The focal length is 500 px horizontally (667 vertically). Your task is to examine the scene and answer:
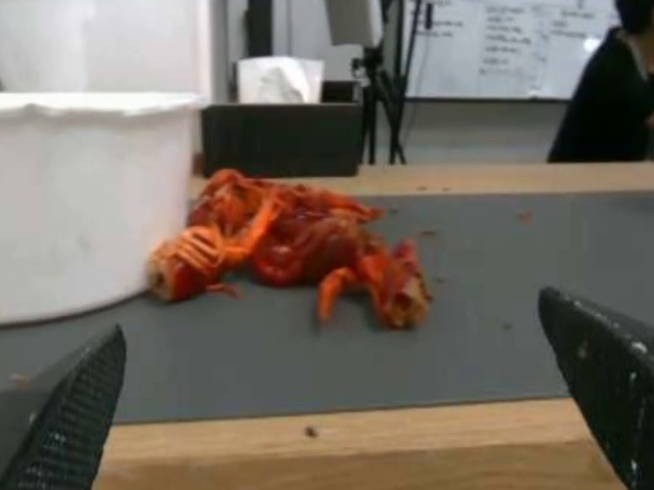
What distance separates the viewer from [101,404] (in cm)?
10.4

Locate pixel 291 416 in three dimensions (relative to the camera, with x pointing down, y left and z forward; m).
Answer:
(0.054, 0.015, 0.205)

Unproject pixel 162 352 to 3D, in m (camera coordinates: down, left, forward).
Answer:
(0.041, 0.084, 0.246)

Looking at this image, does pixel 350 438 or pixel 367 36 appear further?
pixel 367 36

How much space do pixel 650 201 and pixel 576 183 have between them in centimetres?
11.0

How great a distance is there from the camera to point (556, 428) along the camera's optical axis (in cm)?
20.6

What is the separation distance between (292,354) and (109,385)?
14.6 cm

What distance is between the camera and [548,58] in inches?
113.16

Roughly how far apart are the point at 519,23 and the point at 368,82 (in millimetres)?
1083

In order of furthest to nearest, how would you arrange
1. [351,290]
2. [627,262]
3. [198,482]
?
[627,262] → [351,290] → [198,482]

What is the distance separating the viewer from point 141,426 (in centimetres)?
19.5

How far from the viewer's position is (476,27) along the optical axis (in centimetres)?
277.4

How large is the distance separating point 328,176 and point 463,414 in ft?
1.791

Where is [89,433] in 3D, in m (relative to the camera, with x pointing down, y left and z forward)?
(0.029, 0.049, 0.097)

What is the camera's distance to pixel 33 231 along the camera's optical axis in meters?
0.249

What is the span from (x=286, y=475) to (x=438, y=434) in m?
0.062

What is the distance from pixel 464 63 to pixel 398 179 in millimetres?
2270

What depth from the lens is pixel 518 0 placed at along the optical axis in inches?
109.31

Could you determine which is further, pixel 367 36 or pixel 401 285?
pixel 367 36

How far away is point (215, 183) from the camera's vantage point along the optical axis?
44.0 centimetres

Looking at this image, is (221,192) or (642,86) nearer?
(221,192)

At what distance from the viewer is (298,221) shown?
0.373 meters

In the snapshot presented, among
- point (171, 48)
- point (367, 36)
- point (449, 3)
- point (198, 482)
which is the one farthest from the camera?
point (449, 3)
